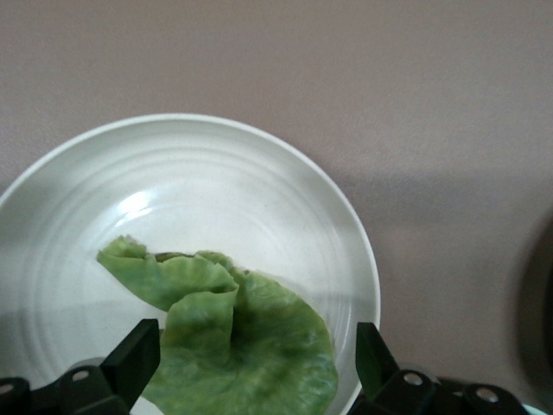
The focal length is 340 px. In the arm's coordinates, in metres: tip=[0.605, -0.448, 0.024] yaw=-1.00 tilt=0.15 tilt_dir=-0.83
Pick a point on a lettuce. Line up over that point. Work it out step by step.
Lettuce: pixel (237, 337)
Spot straight below the gripper: (255, 325)
Offset right in the image ≈ -0.010 m
Offset up in the image ≈ -0.007 m
Image right, in the arm's axes = (cos(yaw), sin(yaw)) = (cos(-1.00), sin(-1.00)) = (0.540, -0.841)
Image up, in the arm's axes = (-sin(yaw), cos(yaw)) = (0.841, 0.540)
Move = offset right × image right + offset up × image up = -0.010 × (0.540, -0.841) + (-0.007) × (0.841, 0.540) = (-0.011, 0.005) m
New position = tip + move = (0.605, -0.448) + (-0.011, 0.005) = (0.594, -0.443) m
Length of the move = √((-0.011)² + 0.005²) = 0.012 m
Lined up before the move (within 0.02 m)? 0.012 < 0.02, so yes
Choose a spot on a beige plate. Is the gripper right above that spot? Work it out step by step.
Beige plate: pixel (260, 191)
Spot straight below the gripper: (255, 325)
Offset right in the image ≈ 0.005 m
Offset up in the image ≈ 0.072 m
Image right, in the arm's axes = (cos(yaw), sin(yaw)) = (cos(-1.00), sin(-1.00)) = (0.540, -0.841)
Image up, in the arm's axes = (-sin(yaw), cos(yaw)) = (0.841, 0.540)
Move = offset right × image right + offset up × image up = 0.005 × (0.540, -0.841) + 0.072 × (0.841, 0.540) = (0.063, 0.035) m
New position = tip + move = (0.605, -0.448) + (0.063, 0.035) = (0.668, -0.413) m
Length of the move = √(0.063² + 0.035²) = 0.072 m
Lined up (within 0.02 m)? 0.072 ≥ 0.02, so no
